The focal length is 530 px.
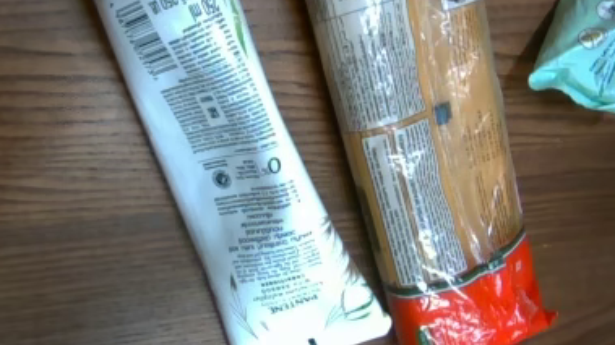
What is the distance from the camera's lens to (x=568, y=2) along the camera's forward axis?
29.6 cm

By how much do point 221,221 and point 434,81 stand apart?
10.9 centimetres

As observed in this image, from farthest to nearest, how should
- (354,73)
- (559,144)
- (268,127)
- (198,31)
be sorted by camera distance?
(559,144) > (354,73) > (268,127) > (198,31)

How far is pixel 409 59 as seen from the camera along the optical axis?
0.228 m

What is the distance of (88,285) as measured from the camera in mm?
218

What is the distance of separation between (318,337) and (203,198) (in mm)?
82

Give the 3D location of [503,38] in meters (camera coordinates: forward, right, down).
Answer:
(0.292, 0.102, -0.070)

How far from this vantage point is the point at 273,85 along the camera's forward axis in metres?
0.242

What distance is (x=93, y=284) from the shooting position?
0.219 metres

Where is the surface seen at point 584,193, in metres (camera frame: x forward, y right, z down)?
(0.335, 0.167, 0.014)

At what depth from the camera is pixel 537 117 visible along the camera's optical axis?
31.0cm

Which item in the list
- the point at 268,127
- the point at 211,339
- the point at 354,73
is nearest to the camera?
the point at 268,127

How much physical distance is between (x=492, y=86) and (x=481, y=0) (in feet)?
0.128

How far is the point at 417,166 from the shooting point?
0.238 meters

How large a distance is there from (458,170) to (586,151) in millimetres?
125

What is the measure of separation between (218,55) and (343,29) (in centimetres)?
6.1

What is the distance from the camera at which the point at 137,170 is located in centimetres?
22.1

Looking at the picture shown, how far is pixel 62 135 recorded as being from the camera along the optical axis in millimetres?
207

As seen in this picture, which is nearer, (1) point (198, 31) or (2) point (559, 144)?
(1) point (198, 31)

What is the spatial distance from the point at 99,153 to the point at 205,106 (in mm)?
55

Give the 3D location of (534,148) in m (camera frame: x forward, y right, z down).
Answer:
(0.313, 0.127, -0.013)

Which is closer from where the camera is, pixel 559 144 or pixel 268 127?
pixel 268 127
